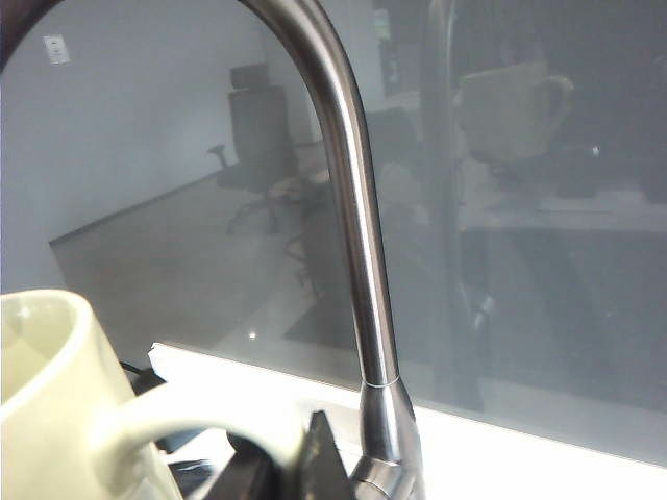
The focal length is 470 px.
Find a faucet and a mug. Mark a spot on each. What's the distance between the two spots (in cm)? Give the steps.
Faucet: at (388, 473), depth ≈ 30.7 cm
Mug: at (511, 114), depth ≈ 27.1 cm
Difference across the image ≈ 23.1 cm
Depth difference = 30.7 − 27.1 = 3.6 cm
Distance = √(difference across the image² + depth difference²) = √(23.1² + 3.6²) = 23.4 cm
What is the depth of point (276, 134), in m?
0.351
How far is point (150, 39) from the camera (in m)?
0.371
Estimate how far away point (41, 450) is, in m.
0.071
